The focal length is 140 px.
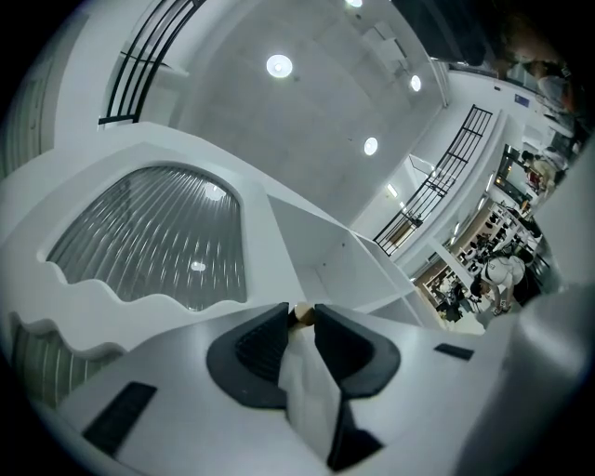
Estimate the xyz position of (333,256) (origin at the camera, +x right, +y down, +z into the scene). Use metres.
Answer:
(0.152, 0.086, 0.604)

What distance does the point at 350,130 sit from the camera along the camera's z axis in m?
3.727

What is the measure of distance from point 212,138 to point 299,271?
14.452 feet

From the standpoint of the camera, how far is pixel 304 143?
3.876 meters

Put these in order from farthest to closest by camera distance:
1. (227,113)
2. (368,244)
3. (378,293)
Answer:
(227,113)
(368,244)
(378,293)

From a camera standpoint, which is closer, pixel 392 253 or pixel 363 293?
pixel 363 293

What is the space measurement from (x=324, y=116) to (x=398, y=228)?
4219 mm

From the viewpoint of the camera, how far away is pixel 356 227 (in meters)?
6.519

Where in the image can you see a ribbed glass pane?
(159, 243)

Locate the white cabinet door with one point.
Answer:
(263, 249)

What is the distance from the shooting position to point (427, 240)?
2.990 m

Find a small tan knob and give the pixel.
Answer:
(299, 316)

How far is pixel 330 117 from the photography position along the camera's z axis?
3.393 m

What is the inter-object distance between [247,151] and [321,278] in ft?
14.164

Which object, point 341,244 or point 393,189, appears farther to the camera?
point 393,189

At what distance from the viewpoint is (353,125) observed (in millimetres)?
3627

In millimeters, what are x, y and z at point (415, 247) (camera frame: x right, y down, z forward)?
(3222, 311, 3247)

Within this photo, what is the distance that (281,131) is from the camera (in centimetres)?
347.6

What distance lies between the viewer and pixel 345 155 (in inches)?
169.46

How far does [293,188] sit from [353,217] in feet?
9.604
